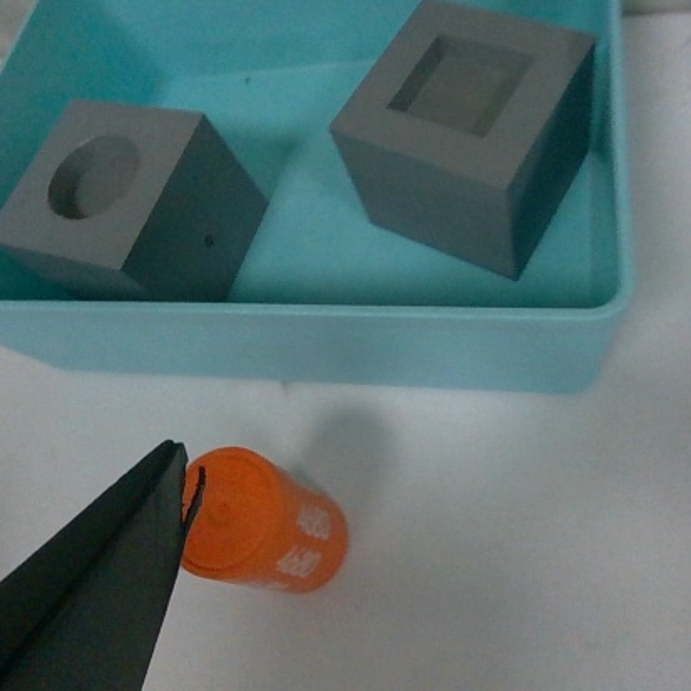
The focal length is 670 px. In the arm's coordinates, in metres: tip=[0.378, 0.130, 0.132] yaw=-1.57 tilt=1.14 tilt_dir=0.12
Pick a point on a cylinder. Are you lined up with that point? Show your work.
Cylinder: pixel (260, 521)
Going straight down, the gripper lands at: (516, 636)
Offset right in the picture: about -0.078 m
Offset up in the picture: about 0.026 m
Picture right, in the arm's axes = (cos(yaw), sin(yaw)) = (cos(-1.57), sin(-1.57)) = (0.001, -1.000)
Picture up, in the arm's axes = (-sin(yaw), cos(yaw)) = (1.000, 0.001)
Move = offset right * picture right + offset up * picture up = -0.078 * (0.001, -1.000) + 0.026 * (1.000, 0.001) = (0.026, 0.078) m
Target = tip + move = (0.378, 0.130) + (0.026, 0.078) = (0.404, 0.208) m
Distance to move = sqrt(0.026^2 + 0.078^2) = 0.082 m
Lined up (within 0.02 m)? 0.082 >= 0.02, so no
